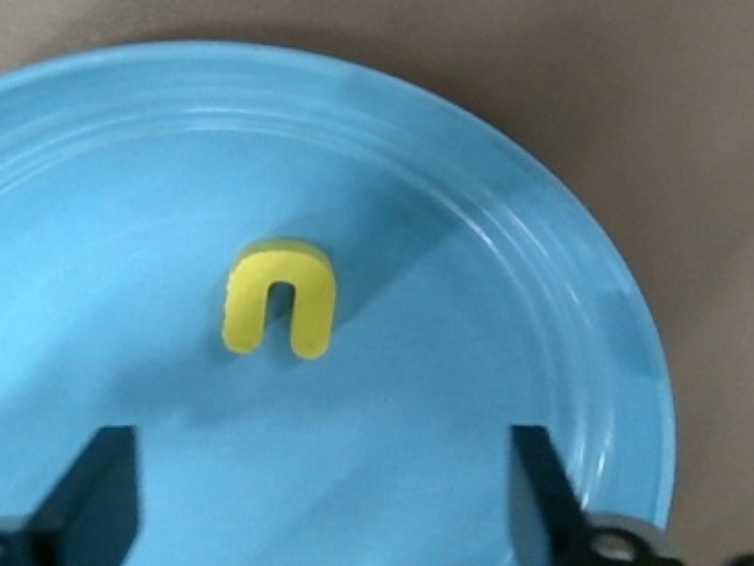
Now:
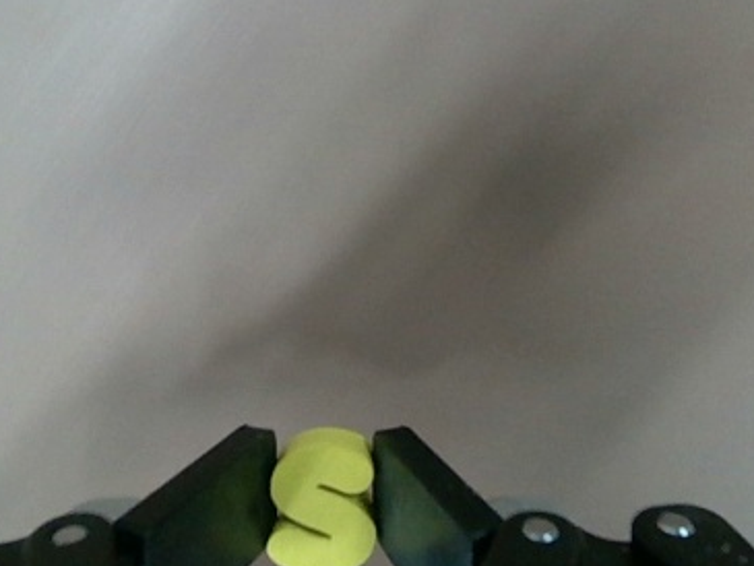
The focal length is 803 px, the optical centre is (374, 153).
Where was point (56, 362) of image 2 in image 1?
out of view
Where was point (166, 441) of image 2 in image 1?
out of view
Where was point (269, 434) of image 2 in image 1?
on the gripper
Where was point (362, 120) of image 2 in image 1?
out of view
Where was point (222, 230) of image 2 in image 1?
out of view
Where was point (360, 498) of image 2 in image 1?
moved
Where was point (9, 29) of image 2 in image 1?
out of view
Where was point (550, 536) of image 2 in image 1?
on the gripper
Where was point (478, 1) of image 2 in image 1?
out of view
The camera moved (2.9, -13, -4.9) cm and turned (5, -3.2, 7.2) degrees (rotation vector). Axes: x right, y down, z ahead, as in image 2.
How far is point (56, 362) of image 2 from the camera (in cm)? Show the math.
Same point in image 1: out of view, so can't triangulate
Estimated depth ≈ 20.4 cm
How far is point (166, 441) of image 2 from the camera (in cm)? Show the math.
Same point in image 1: out of view, so can't triangulate
Estimated depth ≈ 21.0 cm
